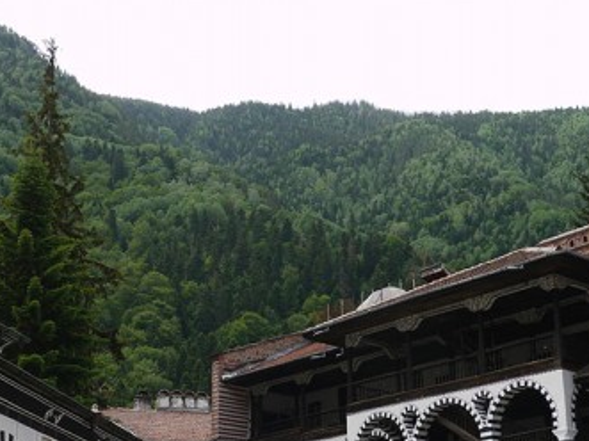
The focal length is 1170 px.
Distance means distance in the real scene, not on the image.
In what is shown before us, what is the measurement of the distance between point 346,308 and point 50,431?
30648 mm

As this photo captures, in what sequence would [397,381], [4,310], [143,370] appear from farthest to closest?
1. [143,370]
2. [397,381]
3. [4,310]

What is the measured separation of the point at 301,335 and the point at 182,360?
1124 inches

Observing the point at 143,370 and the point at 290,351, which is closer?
the point at 290,351

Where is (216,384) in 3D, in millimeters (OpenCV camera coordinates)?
(-2714, 5708, 40176)

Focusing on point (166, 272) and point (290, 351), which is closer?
point (290, 351)

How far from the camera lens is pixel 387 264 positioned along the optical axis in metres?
74.6

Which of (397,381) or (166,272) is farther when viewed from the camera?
(166,272)

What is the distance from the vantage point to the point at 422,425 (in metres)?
32.8

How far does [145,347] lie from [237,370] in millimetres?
26514

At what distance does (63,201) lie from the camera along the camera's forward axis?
36.0 metres

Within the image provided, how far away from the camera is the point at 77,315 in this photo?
93.6 ft

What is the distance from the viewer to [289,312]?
71904 mm

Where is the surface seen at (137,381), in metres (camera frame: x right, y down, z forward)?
(-8.51, 8.76, 62.79)

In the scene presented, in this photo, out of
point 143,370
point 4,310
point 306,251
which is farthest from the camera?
point 306,251

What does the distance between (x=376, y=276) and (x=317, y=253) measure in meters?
4.50

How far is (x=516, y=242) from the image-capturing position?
7359 centimetres

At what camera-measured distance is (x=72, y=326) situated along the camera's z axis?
2839cm

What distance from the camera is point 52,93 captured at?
37.6 m

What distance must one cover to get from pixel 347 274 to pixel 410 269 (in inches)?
153

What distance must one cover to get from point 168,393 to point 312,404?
493 inches

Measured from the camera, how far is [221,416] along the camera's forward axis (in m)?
39.5

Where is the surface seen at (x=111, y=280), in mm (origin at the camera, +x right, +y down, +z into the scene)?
(-5670, 1849, 35810)
